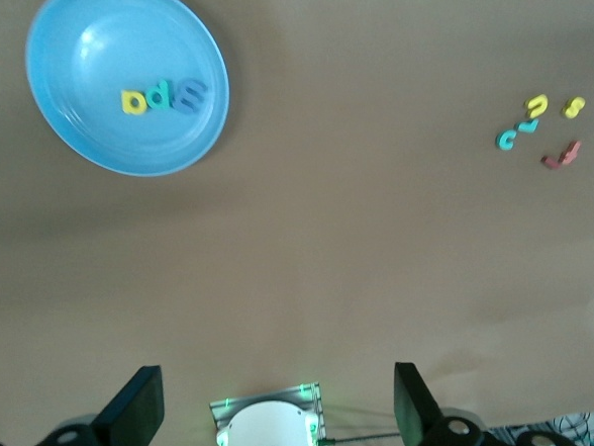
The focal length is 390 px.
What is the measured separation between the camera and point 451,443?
0.317ft

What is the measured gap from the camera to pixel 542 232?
1.970ft

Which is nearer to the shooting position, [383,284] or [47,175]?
[47,175]

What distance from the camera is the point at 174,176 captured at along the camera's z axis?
48.7 cm

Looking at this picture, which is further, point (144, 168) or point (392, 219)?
point (392, 219)

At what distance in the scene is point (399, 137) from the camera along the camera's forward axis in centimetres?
49.9

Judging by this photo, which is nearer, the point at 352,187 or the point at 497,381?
the point at 352,187

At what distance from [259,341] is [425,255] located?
0.968 ft

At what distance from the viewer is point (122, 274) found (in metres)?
0.542

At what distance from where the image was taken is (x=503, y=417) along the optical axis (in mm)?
817

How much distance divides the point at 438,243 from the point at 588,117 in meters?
0.260

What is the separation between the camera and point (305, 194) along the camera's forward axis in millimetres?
521

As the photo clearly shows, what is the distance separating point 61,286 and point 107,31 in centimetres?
33.9

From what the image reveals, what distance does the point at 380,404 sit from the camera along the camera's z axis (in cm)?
74.2

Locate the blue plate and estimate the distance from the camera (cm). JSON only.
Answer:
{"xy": [91, 57], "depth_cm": 41.2}

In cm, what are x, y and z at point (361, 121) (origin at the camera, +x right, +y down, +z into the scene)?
(8.0, -12.5, 48.4)

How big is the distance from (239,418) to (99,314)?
0.302 meters

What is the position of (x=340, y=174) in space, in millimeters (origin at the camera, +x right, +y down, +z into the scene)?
(58, -64, 513)
